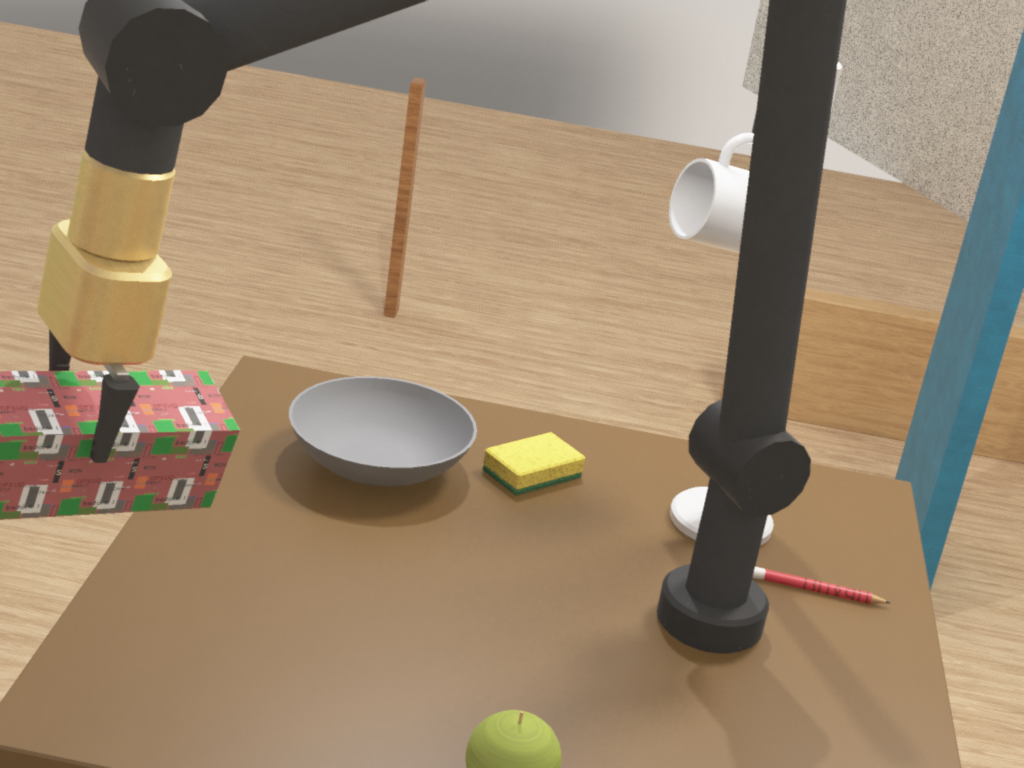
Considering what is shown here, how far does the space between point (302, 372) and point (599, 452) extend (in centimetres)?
33.4

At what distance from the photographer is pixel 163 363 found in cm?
373.5

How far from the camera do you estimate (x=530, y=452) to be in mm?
1586

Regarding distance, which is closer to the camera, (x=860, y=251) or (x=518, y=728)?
(x=518, y=728)

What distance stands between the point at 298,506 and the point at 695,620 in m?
0.385

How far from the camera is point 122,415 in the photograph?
1.008 meters

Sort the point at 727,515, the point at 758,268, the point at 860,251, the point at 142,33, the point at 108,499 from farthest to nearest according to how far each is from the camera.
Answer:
1. the point at 860,251
2. the point at 727,515
3. the point at 758,268
4. the point at 108,499
5. the point at 142,33

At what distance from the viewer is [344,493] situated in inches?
59.66

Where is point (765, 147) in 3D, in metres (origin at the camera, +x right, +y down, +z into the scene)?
(0.187, -0.174, 1.180)

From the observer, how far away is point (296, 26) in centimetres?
96.6

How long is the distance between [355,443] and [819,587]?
473 mm

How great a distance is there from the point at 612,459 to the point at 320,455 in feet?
1.061

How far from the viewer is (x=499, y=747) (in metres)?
1.130

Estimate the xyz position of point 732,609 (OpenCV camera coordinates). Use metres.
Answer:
(0.188, 0.192, 1.368)

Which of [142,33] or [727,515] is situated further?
[727,515]

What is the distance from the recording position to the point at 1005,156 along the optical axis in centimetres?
299.3

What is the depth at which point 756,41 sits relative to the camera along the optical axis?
6558mm
